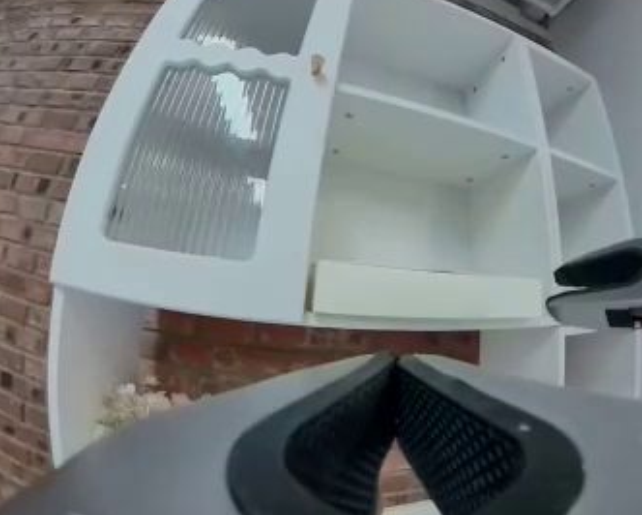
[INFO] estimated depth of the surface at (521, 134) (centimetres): 46.5
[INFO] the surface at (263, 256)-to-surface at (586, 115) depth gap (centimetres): 19.9
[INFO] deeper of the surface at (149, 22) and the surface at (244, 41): surface at (149, 22)
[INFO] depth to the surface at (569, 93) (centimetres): 56.2
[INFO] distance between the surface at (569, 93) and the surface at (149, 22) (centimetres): 130.8
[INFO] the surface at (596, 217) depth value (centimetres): 51.3
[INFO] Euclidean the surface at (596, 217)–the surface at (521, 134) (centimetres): 32.4
